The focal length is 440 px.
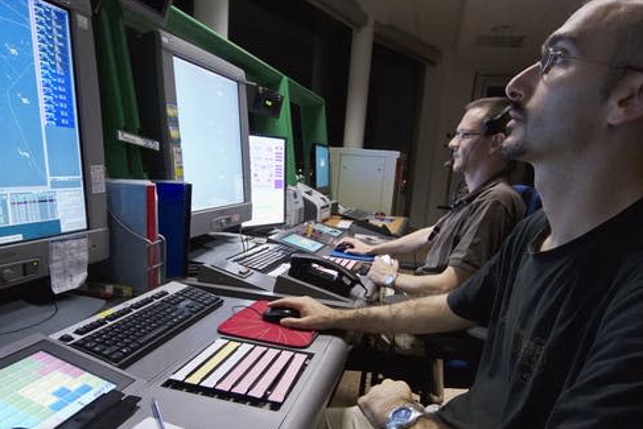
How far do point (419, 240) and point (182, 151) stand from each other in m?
1.64

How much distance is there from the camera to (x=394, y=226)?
11.4 feet

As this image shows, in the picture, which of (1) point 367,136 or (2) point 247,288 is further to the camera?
(1) point 367,136

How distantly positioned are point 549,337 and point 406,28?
20.3 feet

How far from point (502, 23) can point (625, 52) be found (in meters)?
5.33

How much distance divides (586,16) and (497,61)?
6915 mm

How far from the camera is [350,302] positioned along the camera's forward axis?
1225 millimetres

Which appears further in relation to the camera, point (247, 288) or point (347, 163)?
point (347, 163)

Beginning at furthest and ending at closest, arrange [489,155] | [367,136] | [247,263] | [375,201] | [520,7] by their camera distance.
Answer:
[367,136] → [520,7] → [375,201] → [489,155] → [247,263]

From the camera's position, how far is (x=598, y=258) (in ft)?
2.49

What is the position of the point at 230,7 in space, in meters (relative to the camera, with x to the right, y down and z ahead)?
(-0.82, -1.83, 4.08)

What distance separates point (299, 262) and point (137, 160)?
0.61m

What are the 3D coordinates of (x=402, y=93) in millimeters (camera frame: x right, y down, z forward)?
(1285, -1926, 7369)

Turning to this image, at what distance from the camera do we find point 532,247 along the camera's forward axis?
0.98 meters

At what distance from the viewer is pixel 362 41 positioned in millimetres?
5677

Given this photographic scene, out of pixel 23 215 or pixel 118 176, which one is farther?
pixel 118 176

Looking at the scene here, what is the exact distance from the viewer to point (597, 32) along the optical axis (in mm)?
901

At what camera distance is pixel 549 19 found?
5370 mm

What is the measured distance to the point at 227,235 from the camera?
69.0 inches

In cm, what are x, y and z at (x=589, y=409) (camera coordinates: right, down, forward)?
(34, 25, 55)

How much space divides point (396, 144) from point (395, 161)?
11.8 feet

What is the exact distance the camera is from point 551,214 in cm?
94

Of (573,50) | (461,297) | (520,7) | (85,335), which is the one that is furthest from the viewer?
(520,7)
